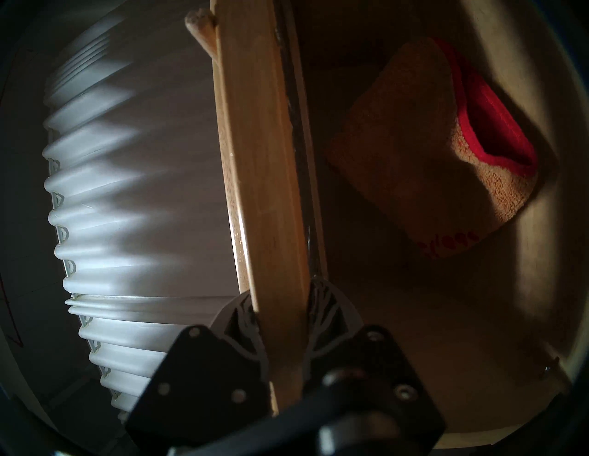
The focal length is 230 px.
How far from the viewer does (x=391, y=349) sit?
7.2cm

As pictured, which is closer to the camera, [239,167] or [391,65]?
[239,167]

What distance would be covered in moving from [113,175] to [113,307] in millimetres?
771

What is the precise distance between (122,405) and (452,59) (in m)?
2.440

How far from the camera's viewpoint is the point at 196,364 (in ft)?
0.213

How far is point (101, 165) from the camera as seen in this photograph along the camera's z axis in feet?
3.636

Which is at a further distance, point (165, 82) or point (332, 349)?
point (165, 82)

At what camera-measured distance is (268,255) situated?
97 millimetres

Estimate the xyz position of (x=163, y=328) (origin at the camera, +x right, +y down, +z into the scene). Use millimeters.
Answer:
(-712, 561, 1149)

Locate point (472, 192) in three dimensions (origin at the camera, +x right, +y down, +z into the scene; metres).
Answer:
(0.144, -0.027, 0.160)

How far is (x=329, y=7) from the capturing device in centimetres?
24.6

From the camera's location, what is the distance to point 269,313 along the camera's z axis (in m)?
0.099

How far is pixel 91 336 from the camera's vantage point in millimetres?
1269

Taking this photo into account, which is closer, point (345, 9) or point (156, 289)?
point (345, 9)

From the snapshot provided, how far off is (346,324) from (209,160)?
108.7cm

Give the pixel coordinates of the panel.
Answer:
(264, 159)

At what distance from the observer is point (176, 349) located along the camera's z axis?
69mm

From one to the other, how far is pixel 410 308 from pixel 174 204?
3.759 feet
